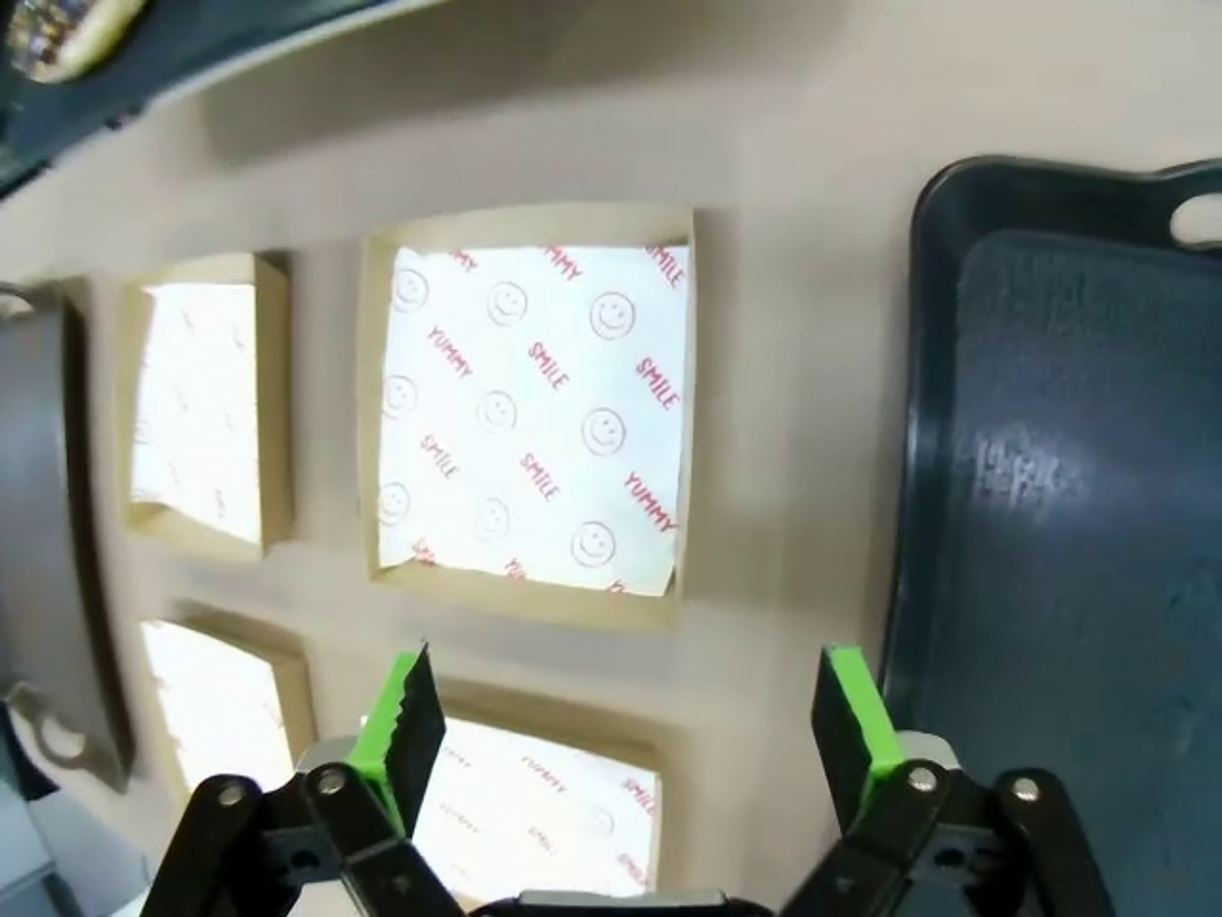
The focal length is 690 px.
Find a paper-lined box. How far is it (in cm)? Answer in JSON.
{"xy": [531, 409], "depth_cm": 27.1}
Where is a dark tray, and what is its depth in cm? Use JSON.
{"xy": [1070, 480], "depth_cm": 20.5}
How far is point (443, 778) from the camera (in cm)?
31.0
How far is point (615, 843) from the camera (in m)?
0.287
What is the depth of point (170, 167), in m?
0.328
